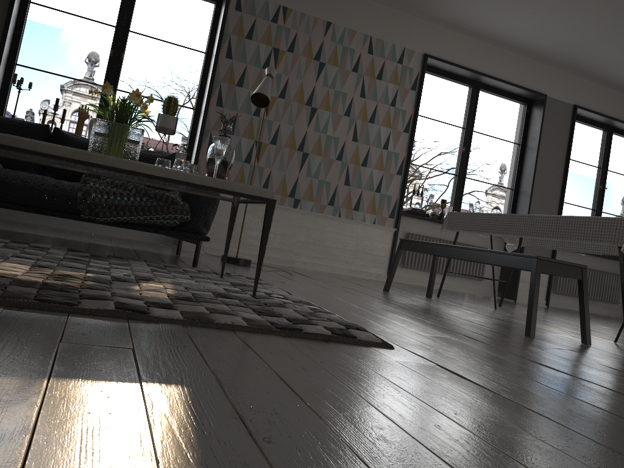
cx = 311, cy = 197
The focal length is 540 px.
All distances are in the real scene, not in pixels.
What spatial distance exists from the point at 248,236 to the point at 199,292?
3164 mm

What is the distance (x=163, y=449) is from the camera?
749 mm

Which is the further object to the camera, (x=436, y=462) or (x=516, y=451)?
(x=516, y=451)

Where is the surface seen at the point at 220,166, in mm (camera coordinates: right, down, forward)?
(-482, -161, 2851)

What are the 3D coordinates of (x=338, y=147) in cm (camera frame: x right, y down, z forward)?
(28, -54, 577)

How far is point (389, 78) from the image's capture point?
600 cm

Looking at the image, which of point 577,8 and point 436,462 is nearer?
point 436,462

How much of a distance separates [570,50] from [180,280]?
5606mm

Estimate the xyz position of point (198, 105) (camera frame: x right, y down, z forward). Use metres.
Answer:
(-1.14, -0.92, 5.43)

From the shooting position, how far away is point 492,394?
145cm

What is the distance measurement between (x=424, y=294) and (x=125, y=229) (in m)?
2.93

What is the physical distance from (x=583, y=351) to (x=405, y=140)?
3594 millimetres

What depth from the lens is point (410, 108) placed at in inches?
240

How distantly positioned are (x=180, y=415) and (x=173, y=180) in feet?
4.85

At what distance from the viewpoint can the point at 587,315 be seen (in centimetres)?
315

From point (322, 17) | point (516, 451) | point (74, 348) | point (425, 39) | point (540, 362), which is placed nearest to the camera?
point (516, 451)

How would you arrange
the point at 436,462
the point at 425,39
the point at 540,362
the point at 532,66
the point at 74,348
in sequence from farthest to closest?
the point at 532,66 → the point at 425,39 → the point at 540,362 → the point at 74,348 → the point at 436,462

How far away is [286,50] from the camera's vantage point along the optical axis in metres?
5.57

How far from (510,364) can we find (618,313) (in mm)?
6752

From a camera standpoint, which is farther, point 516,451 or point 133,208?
point 133,208

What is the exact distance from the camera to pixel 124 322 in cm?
152

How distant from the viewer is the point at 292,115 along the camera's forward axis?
5.58 metres

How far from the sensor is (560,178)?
6.90 metres
